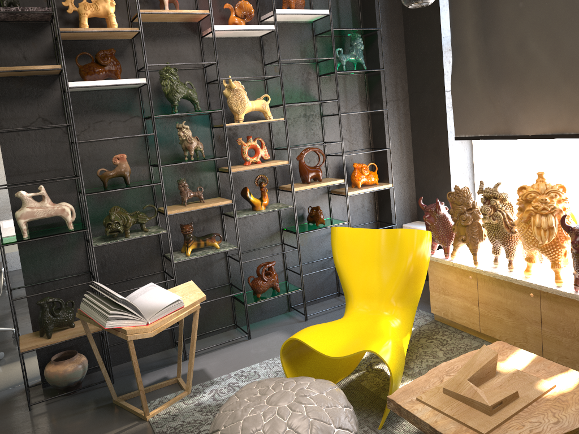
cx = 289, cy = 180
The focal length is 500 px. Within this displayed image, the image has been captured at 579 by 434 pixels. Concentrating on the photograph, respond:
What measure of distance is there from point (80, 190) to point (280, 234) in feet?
5.21

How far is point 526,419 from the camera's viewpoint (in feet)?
6.69

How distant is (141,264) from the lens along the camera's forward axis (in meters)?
3.62

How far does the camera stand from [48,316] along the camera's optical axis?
3.15m

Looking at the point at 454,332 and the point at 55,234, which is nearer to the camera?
the point at 55,234

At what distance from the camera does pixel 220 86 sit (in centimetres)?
354

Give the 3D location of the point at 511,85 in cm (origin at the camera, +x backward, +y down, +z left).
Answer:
(-352, -67, -156)

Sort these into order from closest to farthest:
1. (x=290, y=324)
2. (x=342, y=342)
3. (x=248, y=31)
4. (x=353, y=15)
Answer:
(x=342, y=342) < (x=248, y=31) < (x=290, y=324) < (x=353, y=15)

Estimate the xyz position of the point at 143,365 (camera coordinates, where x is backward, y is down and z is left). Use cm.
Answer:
(-354, 131, 103)

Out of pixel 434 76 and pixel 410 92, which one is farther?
pixel 410 92

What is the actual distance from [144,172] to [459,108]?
2.49 meters

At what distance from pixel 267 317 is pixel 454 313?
58.8 inches

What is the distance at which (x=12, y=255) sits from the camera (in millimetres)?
3277

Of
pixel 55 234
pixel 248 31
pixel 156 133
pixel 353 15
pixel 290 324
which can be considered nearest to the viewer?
pixel 55 234

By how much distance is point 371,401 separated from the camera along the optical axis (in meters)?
2.79

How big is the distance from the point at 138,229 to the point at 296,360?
1.47 metres

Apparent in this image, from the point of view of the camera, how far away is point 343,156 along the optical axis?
4077 millimetres

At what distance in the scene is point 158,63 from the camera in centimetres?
359

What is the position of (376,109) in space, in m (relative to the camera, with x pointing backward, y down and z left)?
(-4.45, -0.63, -0.77)

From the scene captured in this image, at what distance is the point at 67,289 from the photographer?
339 centimetres

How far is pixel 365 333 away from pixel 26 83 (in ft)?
8.56

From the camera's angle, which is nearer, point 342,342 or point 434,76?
point 342,342

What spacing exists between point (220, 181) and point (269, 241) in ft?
2.16
